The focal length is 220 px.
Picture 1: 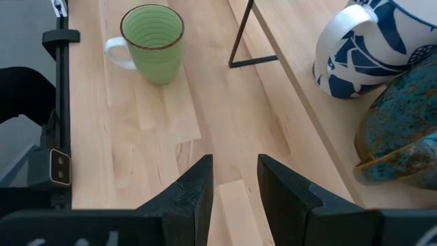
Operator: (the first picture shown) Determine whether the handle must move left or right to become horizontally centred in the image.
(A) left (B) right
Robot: A
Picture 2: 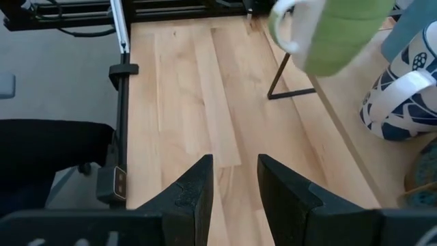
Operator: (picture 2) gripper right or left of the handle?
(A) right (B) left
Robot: B
